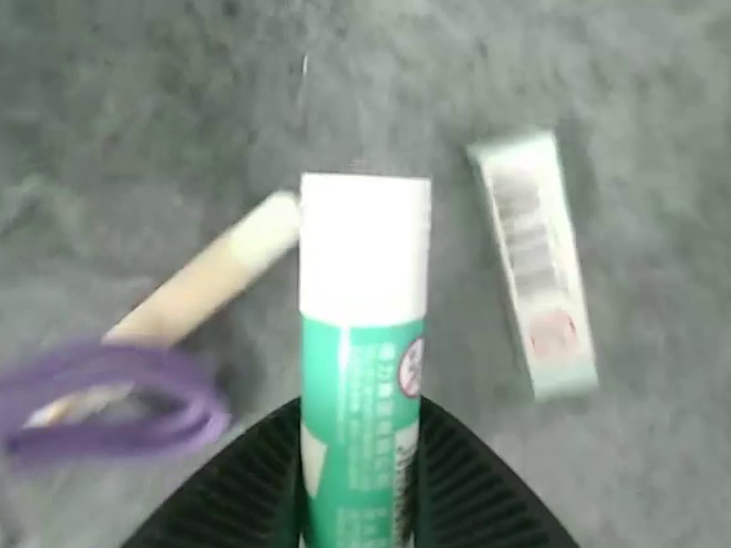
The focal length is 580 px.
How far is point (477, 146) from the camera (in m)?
0.13
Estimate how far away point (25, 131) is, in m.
0.13
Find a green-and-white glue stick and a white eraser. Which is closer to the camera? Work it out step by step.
Green-and-white glue stick: at (362, 349), depth ≈ 9.8 cm
White eraser: at (535, 278), depth ≈ 12.9 cm
Compare the depths: 9.8 < 12.9
Closer to the camera: green-and-white glue stick
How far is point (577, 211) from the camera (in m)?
0.14
